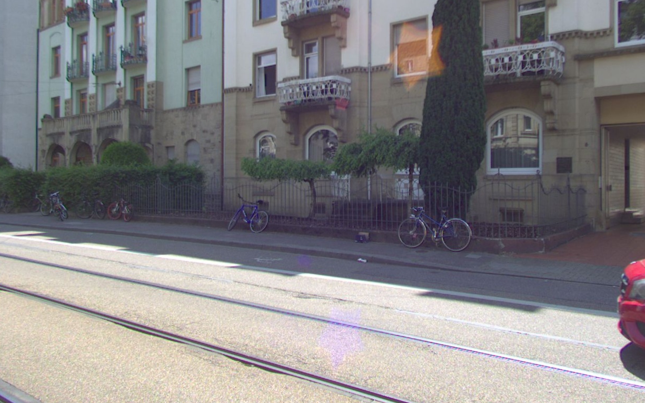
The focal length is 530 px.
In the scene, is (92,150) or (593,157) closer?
(593,157)

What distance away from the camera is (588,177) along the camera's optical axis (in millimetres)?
15319

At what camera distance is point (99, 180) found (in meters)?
20.9

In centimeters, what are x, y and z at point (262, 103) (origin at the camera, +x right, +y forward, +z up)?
(-275, 2370, 432)

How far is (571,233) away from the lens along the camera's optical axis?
13.2m

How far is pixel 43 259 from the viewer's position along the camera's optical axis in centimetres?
1042

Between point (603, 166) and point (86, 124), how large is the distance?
84.5ft

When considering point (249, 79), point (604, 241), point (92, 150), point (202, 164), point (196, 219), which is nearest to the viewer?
point (604, 241)

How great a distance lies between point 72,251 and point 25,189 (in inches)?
666

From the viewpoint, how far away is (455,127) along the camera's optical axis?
1226 cm

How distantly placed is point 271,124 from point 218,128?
350cm

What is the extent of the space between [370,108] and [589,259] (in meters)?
11.3

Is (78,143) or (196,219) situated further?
(78,143)

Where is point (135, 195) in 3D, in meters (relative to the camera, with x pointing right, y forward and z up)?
(-7.64, 21.39, 0.26)

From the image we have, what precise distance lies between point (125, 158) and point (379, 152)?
13287 mm

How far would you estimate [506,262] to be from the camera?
10563 mm

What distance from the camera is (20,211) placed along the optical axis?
2581 cm

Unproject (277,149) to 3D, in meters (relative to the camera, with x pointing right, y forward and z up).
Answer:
(-1.98, 23.15, 2.27)

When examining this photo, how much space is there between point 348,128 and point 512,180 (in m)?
6.64

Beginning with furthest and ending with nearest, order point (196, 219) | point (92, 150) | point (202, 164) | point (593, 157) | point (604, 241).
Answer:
point (92, 150) > point (202, 164) > point (196, 219) > point (593, 157) > point (604, 241)

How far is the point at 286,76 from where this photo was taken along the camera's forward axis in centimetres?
2228

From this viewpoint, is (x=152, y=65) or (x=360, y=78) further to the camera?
(x=152, y=65)

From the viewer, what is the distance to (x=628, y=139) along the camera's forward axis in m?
21.0
